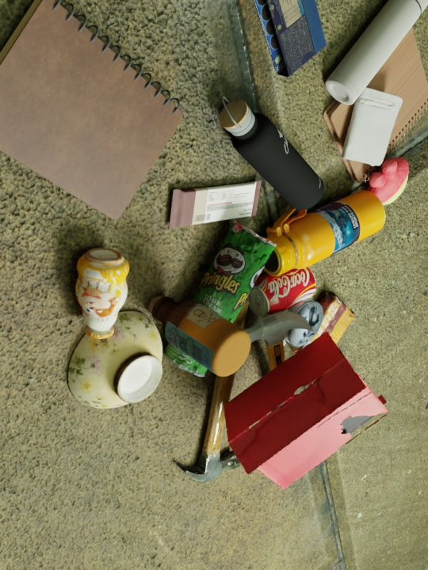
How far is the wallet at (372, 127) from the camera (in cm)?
114.0
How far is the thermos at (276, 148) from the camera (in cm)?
101.0
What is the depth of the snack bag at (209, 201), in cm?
101.1
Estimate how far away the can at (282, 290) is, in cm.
114.8
